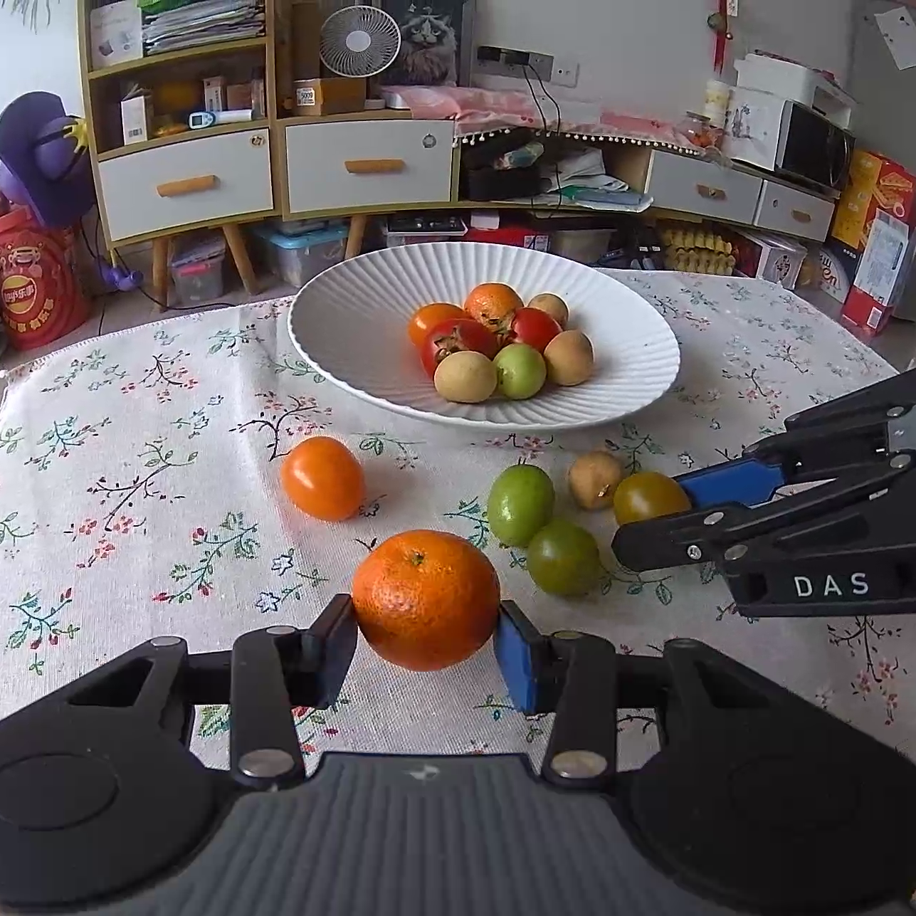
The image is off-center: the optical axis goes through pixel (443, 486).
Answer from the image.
xyz of the tangerine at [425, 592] relative to the camera, in cm, axes x right, y down, z forward. Answer: (0.0, 2.6, 12.9)
